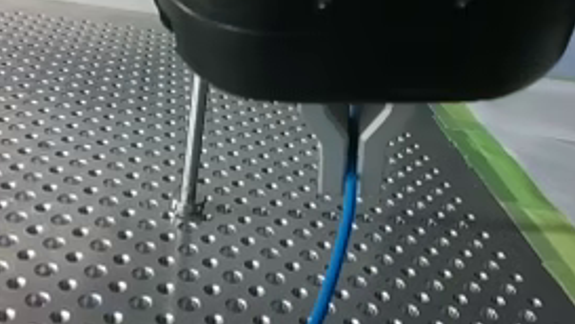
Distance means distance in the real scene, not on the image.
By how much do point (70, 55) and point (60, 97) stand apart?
0.093 meters

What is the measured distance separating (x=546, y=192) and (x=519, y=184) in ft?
0.067

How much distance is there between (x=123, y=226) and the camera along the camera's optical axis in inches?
12.46

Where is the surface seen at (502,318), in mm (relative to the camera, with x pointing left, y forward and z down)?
(-101, 300, 74)

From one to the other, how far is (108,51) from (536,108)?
41.1 centimetres

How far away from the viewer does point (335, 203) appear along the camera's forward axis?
1.226ft

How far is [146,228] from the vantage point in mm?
323

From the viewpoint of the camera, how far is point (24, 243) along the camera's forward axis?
29.1 centimetres

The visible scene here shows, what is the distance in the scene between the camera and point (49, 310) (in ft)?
0.839

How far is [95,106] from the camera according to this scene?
0.442 m

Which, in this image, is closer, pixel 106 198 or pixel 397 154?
pixel 106 198

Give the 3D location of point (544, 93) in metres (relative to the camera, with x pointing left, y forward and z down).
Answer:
(-0.278, 0.688, -0.074)

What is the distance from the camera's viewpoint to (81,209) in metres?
0.325

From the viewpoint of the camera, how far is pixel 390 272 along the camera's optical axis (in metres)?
0.319

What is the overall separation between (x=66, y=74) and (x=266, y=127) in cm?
15.7

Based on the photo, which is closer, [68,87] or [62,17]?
[68,87]

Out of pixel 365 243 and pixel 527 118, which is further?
pixel 527 118
